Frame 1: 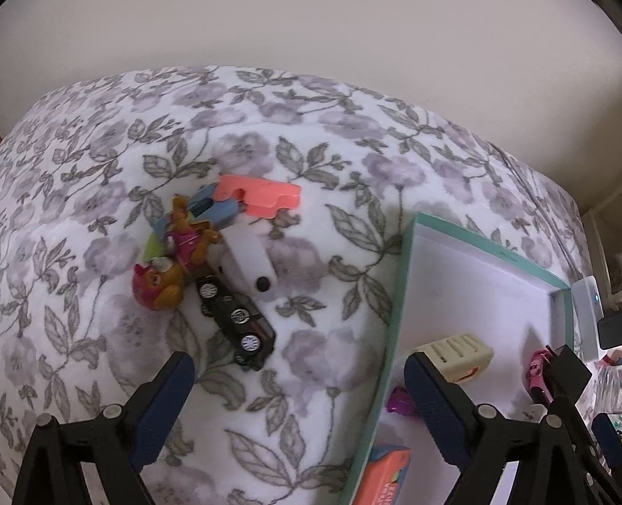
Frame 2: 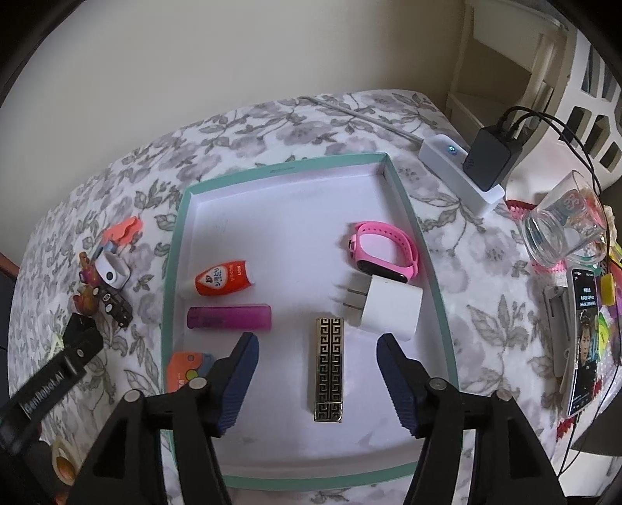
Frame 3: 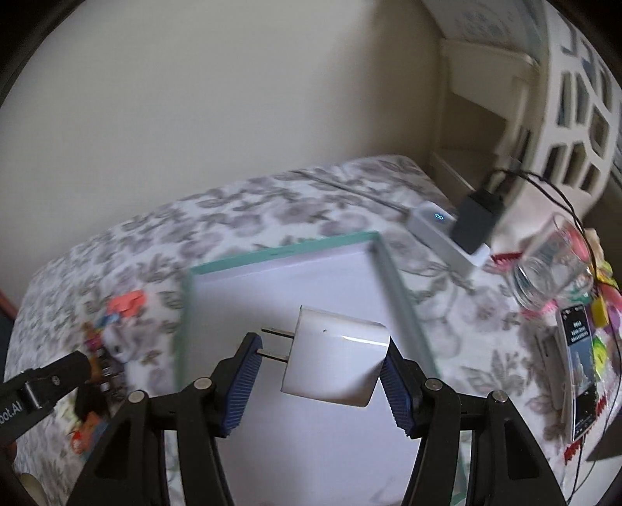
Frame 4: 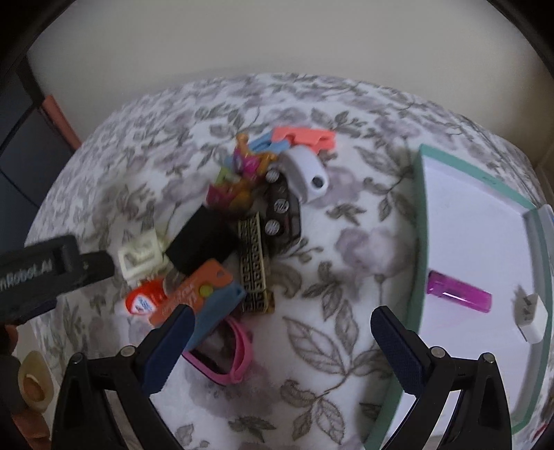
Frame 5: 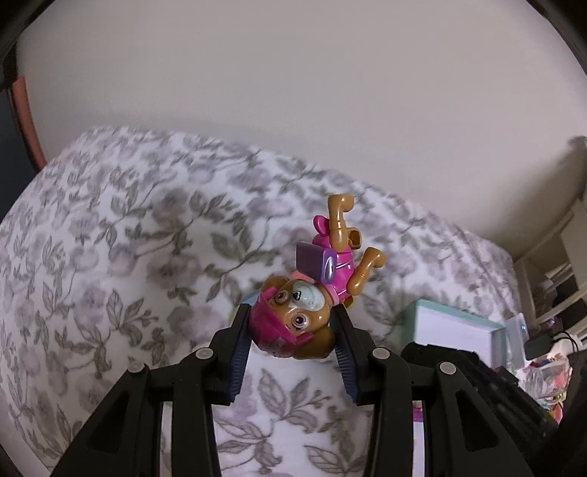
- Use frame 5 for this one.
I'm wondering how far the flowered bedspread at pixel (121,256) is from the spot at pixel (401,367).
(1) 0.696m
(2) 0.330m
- 2
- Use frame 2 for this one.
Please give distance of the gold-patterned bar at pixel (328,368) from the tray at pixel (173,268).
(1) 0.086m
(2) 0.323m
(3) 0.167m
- 3
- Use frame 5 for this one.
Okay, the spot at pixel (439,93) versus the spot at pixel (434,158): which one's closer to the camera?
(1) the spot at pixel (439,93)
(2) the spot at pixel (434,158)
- 1
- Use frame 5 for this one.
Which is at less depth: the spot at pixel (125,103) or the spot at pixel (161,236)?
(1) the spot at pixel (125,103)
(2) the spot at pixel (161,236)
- 2
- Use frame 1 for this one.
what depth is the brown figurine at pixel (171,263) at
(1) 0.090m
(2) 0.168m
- 2
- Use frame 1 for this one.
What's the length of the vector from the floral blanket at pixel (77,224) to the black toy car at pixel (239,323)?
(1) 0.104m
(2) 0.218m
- 2
